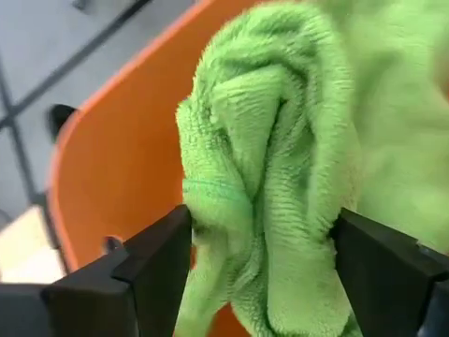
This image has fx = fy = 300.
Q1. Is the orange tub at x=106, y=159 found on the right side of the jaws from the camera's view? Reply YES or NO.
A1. NO.

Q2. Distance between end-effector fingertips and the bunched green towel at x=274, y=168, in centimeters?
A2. 2.1

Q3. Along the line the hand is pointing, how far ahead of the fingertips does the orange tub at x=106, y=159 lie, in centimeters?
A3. 10.2

